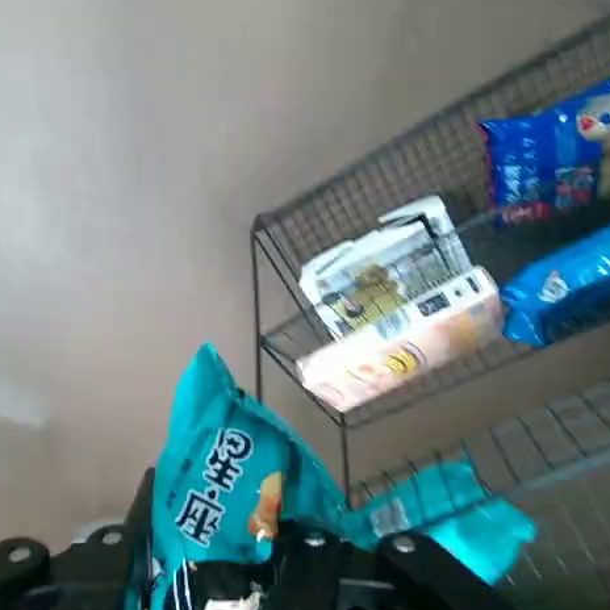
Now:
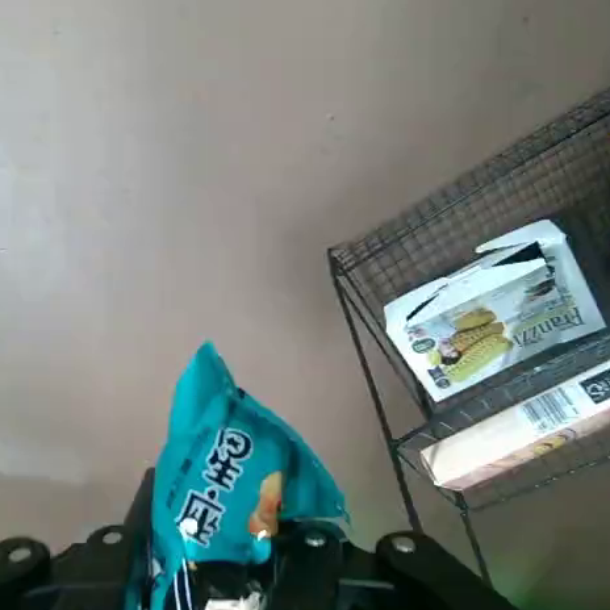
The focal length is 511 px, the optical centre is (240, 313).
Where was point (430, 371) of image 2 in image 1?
[337, 322]
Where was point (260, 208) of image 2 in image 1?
[201, 177]
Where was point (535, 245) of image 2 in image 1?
[423, 215]
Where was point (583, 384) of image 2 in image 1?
[418, 305]
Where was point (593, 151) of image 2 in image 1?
[473, 138]
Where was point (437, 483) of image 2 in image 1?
[307, 386]
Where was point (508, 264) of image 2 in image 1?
[398, 229]
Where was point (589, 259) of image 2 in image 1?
[475, 233]
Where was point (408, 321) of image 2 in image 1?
[317, 276]
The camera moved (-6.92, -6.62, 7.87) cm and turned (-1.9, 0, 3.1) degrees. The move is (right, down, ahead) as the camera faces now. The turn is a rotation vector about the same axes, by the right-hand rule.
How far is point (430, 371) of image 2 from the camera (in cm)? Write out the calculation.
Same point in image 1: (337, 322)
Lens distortion: small
With the camera's turn undone = (337, 322) rotated by (1.9, 0, -3.1) degrees = (337, 300)
Parallax in x = 337 − 430 = -93 px
Pixels from centre = 337 − 240 = 97 px
Depth = (focal length × move right − pixels from centre × move ahead) / parallax = (511 × (-6.92) − 97 × 7.87) / (-93) = (-3536.12 − 763.39) / (-93) = -4299.51 / (-93) = 46.2 cm
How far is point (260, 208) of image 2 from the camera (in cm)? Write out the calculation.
Same point in image 1: (201, 177)
Lens distortion: small
With the camera's turn undone = (201, 177) rotated by (1.9, 0, -3.1) degrees = (193, 161)
Parallax in x = 193 − 260 = -67 px
Pixels from centre = 193 − 240 = -47 px
Depth = (focal length × move right − pixels from centre × move ahead) / parallax = (511 × (-6.92) − (-47) × 7.87) / (-67) = (-3536.12 − (-369.89)) / (-67) = -3166.23 / (-67) = 47.3 cm
